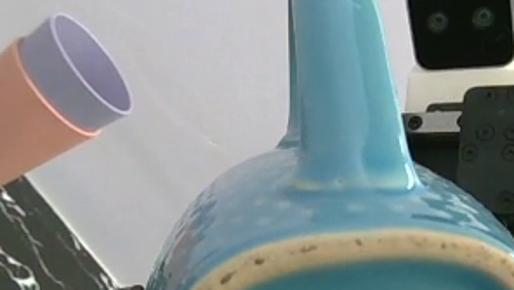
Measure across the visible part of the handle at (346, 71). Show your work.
Real size ~ 1.6 cm
Edge pixels: (290, 85), (388, 62)
Size in pixels = sqrt((388 - 290)**2 + (85 - 62)**2) = 101 px
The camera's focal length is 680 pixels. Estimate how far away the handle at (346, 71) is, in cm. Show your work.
Distance from the camera = focal length * real size / size in pixels = 680 * 1.6 / 101 = 10.8 cm
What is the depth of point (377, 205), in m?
0.087
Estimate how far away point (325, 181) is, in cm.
9.5
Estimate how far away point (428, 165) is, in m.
0.271
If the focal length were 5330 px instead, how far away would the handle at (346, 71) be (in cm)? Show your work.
Distance from the camera = focal length * real size / size in pixels = 5330 * 1.6 / 101 = 84.4 cm
